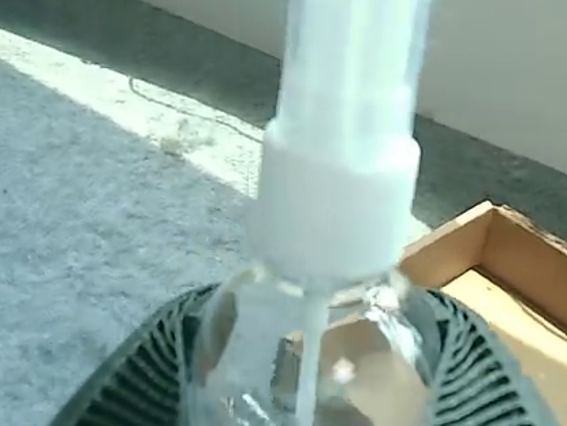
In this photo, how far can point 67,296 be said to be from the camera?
29.4cm

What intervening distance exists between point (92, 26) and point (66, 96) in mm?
128

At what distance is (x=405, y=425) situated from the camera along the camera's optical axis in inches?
3.78

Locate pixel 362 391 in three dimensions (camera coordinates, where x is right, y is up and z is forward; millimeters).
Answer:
(12, -27, 95)

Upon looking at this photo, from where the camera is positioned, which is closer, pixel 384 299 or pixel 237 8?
pixel 384 299

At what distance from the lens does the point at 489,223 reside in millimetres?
328

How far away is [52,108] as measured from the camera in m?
0.426

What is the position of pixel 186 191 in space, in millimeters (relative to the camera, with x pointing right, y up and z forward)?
(-57, 13, 370)

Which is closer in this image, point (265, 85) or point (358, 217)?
point (358, 217)

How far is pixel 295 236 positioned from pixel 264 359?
2.0cm

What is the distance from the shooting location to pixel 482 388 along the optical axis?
0.090 m

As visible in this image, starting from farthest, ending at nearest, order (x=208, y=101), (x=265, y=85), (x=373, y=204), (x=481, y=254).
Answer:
(x=265, y=85) > (x=208, y=101) > (x=481, y=254) > (x=373, y=204)

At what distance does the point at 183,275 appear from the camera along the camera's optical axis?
0.314m

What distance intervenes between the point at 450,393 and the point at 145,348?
0.046 metres

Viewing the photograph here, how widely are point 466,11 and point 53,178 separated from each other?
29.6 cm

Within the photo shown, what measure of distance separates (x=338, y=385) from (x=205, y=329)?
2.4 cm

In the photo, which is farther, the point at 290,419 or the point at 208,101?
the point at 208,101

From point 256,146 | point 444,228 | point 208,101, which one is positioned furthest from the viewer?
point 208,101

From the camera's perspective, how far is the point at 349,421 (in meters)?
0.095

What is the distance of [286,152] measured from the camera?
0.089 metres

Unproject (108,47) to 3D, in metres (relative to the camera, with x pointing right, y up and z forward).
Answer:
(-0.143, 0.136, 0.514)

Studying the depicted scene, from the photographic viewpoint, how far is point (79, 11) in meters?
0.564

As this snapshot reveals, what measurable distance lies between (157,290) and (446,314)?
0.217 metres
